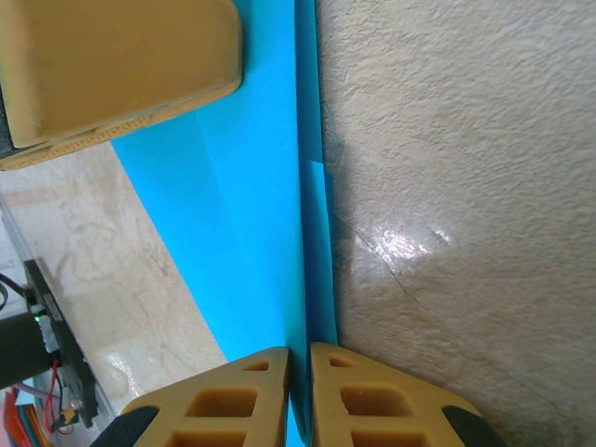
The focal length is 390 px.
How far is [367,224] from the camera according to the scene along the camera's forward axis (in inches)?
2.95

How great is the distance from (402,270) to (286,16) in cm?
5.1

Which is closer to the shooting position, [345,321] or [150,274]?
[345,321]

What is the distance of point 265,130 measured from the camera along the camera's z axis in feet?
0.274

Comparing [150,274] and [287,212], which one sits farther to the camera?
[150,274]

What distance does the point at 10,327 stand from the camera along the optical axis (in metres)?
0.363

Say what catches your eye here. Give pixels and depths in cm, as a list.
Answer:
- paper (251, 204): 9.4 cm

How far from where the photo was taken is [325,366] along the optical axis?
3.07 inches

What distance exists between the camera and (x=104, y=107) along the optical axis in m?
0.062

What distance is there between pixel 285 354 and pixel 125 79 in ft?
0.202

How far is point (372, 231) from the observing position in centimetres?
7.5

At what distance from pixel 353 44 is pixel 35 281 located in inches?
18.14

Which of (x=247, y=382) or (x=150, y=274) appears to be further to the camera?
(x=150, y=274)

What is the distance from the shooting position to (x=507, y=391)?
0.202 ft

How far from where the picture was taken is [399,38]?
0.202 ft

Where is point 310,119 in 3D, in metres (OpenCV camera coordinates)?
(0.002, -0.020, 0.076)

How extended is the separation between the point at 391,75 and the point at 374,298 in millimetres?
41

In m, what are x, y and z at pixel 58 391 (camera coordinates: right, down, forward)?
(-0.253, 0.177, 0.410)
